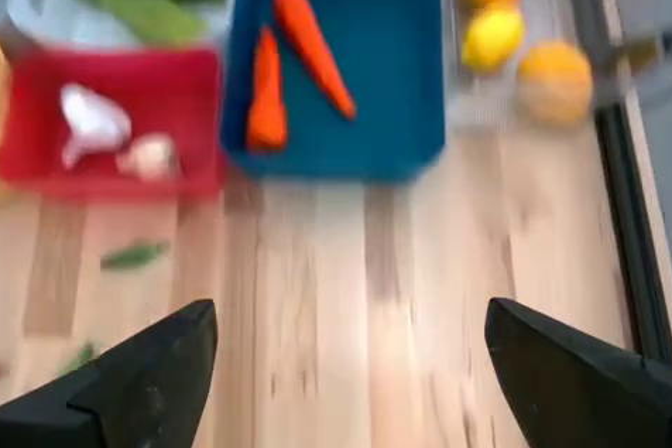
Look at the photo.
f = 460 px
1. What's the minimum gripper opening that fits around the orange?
6.4cm
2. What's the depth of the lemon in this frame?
43.2cm
